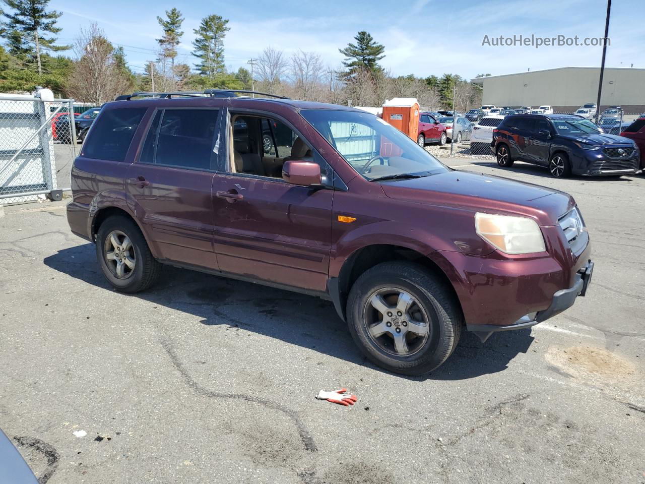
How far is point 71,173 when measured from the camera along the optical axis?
537 cm

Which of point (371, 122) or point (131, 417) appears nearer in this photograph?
point (131, 417)

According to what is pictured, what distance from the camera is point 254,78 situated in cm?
4081

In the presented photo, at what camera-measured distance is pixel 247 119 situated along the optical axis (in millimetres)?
4523

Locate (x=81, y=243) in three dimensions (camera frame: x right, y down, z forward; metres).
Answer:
(-3.34, 0.02, 7.27)

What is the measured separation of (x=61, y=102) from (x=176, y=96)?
6.37 meters

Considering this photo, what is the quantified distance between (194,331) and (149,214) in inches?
46.9

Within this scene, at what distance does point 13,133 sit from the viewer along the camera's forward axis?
9531 mm

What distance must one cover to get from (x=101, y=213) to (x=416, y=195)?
334 cm

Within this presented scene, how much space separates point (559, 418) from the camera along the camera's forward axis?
319 cm

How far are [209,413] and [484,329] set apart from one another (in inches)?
71.2

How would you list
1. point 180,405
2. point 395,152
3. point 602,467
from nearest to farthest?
point 602,467 < point 180,405 < point 395,152

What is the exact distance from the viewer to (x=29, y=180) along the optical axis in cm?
998

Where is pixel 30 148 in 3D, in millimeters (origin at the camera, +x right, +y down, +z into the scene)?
(-5492, -1749, 9836)

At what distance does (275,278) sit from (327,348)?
2.26ft

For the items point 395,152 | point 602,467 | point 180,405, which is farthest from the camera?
point 395,152

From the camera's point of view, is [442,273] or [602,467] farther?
[442,273]

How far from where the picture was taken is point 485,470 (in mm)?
2709

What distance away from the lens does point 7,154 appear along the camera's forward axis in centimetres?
951

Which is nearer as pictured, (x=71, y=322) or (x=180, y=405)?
(x=180, y=405)

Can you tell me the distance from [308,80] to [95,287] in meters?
35.0

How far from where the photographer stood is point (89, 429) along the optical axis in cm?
300

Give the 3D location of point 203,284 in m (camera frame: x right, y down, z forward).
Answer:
(-1.27, 0.45, 5.61)
